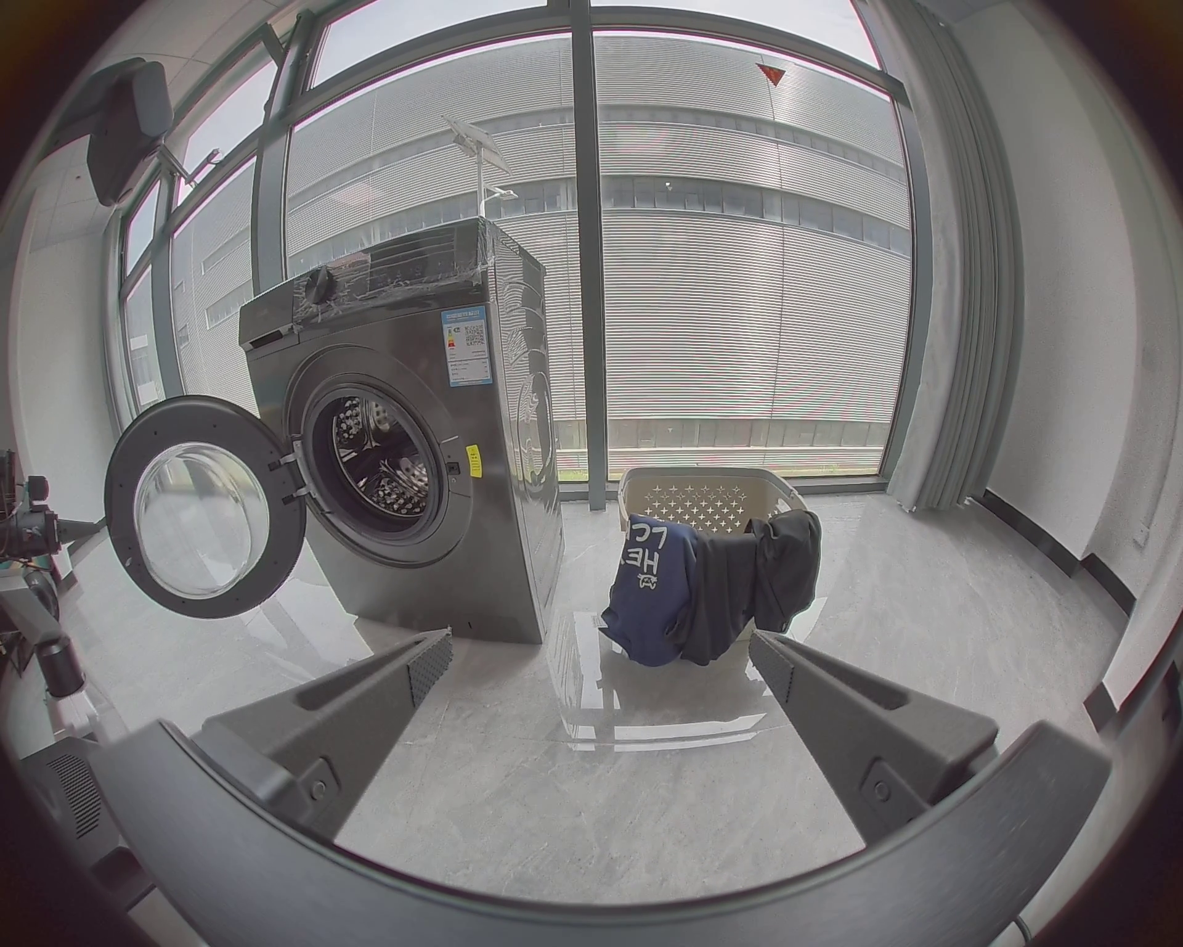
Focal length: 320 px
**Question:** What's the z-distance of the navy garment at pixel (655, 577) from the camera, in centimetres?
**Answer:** 53.8 centimetres

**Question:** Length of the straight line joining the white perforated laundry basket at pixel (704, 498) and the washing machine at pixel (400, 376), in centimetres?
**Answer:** 71.0 centimetres

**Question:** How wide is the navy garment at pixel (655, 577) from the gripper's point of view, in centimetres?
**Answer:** 14.7 centimetres

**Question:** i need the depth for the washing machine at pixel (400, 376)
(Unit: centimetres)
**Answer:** 44.6 centimetres

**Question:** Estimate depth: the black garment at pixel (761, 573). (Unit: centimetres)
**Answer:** 53.2 centimetres

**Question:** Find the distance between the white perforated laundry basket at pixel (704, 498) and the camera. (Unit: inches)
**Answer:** 31.0 inches

